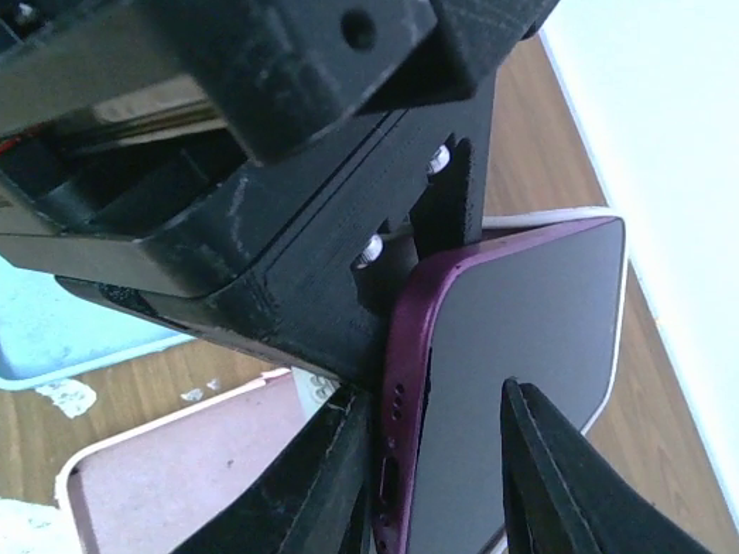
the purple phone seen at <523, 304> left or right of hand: Right
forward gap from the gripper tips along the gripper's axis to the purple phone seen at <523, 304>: 1.1 in
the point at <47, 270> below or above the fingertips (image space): Above
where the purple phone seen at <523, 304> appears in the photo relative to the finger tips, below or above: Above
